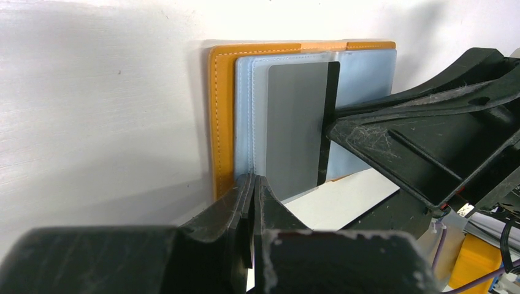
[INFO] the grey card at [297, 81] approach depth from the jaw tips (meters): 0.04
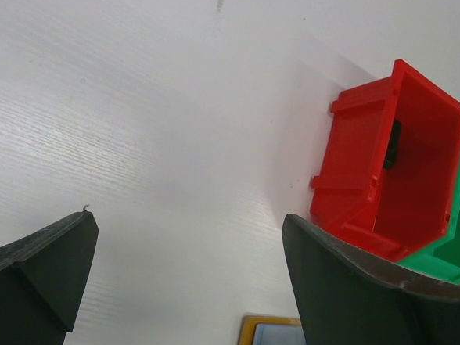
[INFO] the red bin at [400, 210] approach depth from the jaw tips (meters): 0.14
